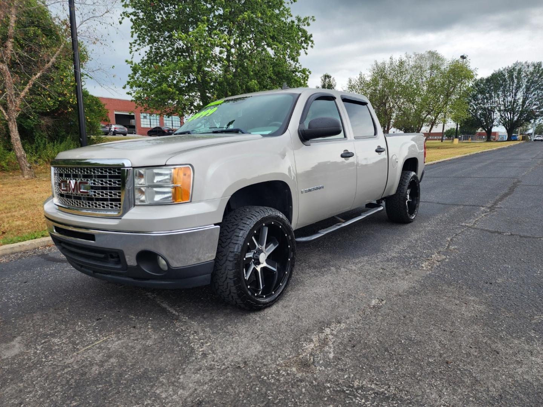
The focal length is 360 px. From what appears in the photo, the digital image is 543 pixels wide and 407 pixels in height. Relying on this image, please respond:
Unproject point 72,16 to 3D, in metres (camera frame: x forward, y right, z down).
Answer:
(9.41, -5.22, -4.92)

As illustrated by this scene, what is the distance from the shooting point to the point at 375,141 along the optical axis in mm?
4566

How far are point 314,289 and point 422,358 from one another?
118cm

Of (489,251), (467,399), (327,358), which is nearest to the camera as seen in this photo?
(467,399)

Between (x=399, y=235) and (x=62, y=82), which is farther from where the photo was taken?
(x=62, y=82)

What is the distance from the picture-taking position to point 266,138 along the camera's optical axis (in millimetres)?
3082

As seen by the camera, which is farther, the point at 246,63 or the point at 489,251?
the point at 246,63

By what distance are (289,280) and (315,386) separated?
3.87 ft

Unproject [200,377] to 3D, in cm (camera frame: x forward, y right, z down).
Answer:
(210, -42, 102)

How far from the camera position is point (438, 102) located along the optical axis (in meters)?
43.2

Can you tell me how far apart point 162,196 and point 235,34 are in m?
19.4

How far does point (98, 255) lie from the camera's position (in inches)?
101

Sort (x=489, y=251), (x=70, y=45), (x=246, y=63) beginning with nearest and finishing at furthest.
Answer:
1. (x=489, y=251)
2. (x=70, y=45)
3. (x=246, y=63)

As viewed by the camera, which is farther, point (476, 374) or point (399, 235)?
point (399, 235)

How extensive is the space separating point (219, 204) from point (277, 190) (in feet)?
2.90

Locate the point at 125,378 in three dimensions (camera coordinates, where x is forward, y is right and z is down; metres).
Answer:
(2.10, -0.85, 1.03)

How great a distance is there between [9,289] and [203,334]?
2.19 m

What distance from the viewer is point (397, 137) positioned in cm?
513

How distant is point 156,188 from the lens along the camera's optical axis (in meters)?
2.39

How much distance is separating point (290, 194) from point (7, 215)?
223 inches

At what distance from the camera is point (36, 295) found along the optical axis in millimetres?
3275

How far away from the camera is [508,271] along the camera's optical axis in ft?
11.8

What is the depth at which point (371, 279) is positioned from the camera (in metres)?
3.47
